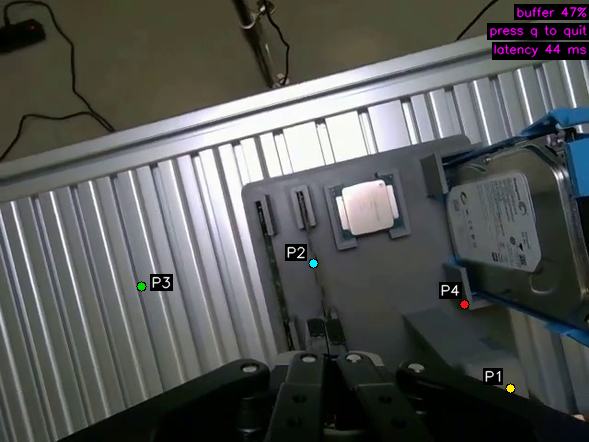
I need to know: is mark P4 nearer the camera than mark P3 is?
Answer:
yes
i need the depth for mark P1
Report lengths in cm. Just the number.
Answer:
18
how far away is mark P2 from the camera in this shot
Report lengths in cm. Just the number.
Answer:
32
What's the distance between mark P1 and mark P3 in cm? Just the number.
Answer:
30
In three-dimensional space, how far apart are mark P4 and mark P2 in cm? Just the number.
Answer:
13
